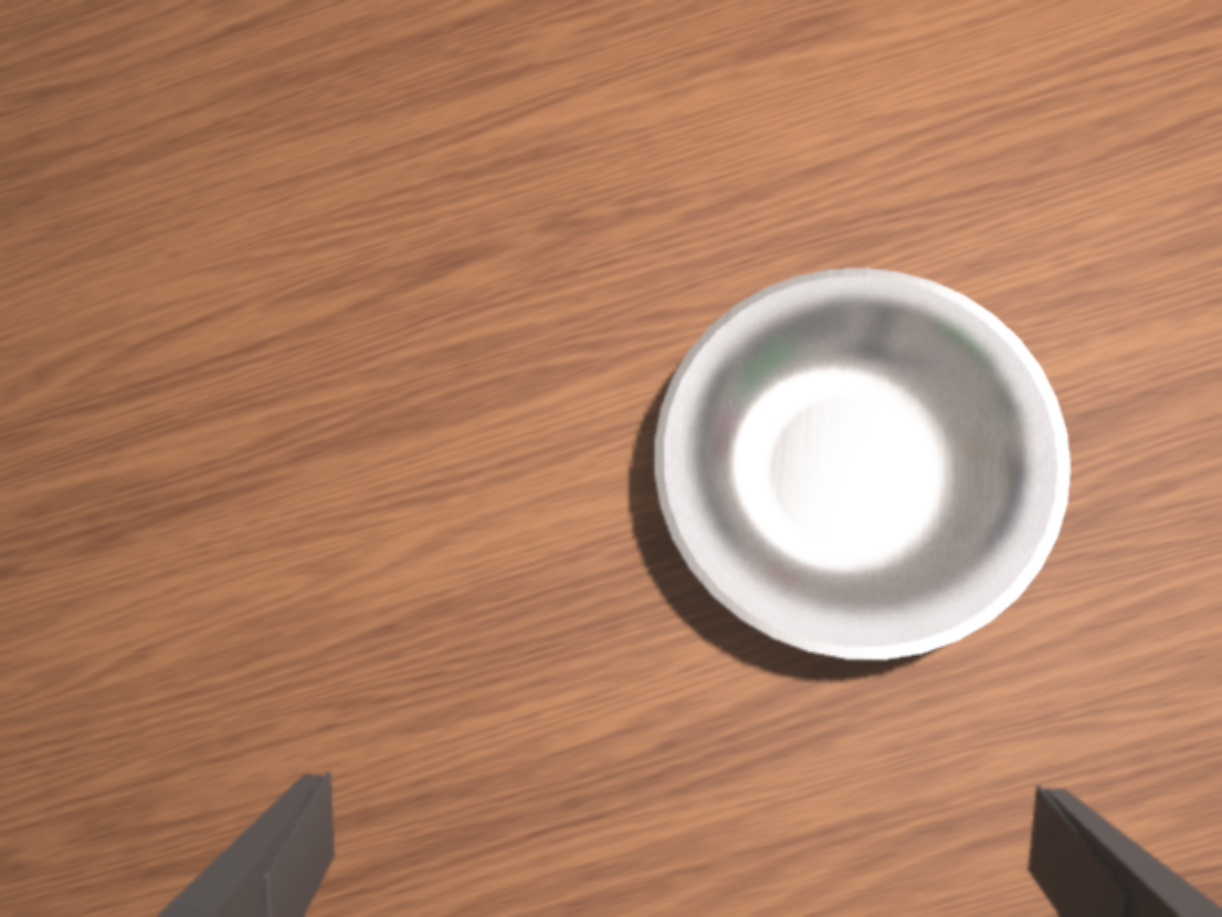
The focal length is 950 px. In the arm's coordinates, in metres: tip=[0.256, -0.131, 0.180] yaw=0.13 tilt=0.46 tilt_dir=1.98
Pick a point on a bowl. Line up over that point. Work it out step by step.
Bowl: at (862, 463)
Spot straight below the gripper: (717, 762)
Offset right in the picture ≈ 0.050 m
Offset up in the picture ≈ 0.098 m
Picture right, in the arm's axes = (cos(yaw), sin(yaw)) = (cos(0.13), sin(0.13)) = (0.992, 0.130)
Picture up, in the arm's axes = (-sin(yaw), cos(yaw)) = (-0.130, 0.992)
Move = offset right * picture right + offset up * picture up = 0.050 * (0.992, 0.130) + 0.098 * (-0.130, 0.992) = (0.037, 0.104) m
New position = tip + move = (0.256, -0.131) + (0.037, 0.104) = (0.293, -0.027) m
Distance to move = sqrt(0.037^2 + 0.104^2) = 0.110 m
Already lined up (within 0.02 m)? 0.110 >= 0.02, so no
